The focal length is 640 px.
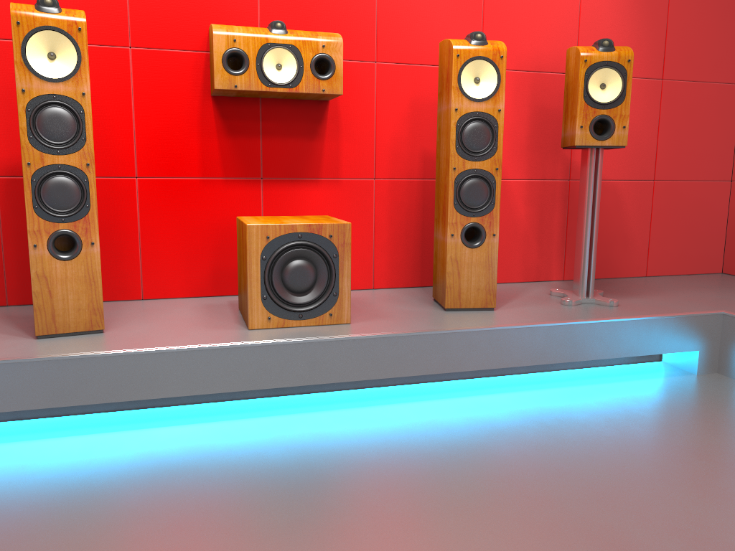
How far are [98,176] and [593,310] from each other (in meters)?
2.02

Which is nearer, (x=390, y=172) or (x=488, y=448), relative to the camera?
(x=488, y=448)

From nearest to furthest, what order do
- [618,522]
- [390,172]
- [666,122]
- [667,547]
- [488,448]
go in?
[667,547] → [618,522] → [488,448] → [390,172] → [666,122]

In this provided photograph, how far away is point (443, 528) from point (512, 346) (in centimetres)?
96

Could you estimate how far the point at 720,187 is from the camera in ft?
11.1

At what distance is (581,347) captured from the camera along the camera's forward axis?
2343 millimetres

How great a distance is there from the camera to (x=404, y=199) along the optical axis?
2889 mm

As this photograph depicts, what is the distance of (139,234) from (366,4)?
4.44 feet

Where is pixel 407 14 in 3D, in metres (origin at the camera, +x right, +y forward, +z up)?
(0.17, 2.76, 1.13)

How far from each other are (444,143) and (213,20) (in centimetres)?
105

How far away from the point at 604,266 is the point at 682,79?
1021 mm

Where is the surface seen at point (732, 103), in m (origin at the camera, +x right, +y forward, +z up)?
(1.91, 3.33, 0.90)

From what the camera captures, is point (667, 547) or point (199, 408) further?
point (199, 408)

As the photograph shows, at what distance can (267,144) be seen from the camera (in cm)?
268

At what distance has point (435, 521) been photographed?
1453 mm

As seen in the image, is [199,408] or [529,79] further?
[529,79]

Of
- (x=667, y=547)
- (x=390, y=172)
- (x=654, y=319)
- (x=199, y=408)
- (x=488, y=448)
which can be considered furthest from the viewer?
(x=390, y=172)

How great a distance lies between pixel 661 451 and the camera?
1.83m

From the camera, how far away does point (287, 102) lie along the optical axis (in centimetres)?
267

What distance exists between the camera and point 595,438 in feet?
6.28

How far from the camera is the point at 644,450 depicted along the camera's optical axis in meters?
1.83

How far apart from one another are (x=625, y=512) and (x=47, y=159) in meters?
1.89

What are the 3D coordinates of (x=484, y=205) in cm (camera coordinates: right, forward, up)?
(44, 243, 27)
